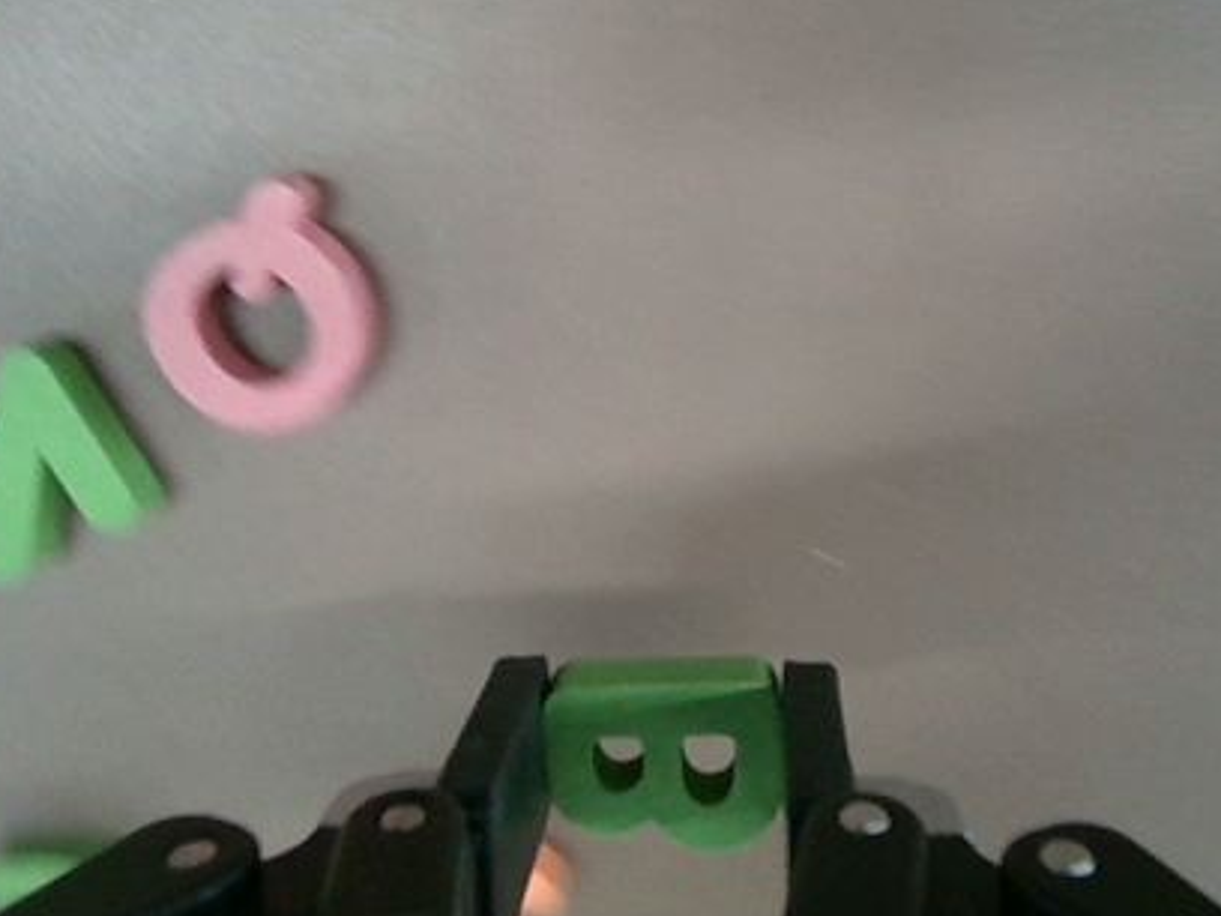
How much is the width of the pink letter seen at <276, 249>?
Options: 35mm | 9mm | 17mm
35mm
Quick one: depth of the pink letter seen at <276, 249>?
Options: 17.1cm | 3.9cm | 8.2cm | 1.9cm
17.1cm
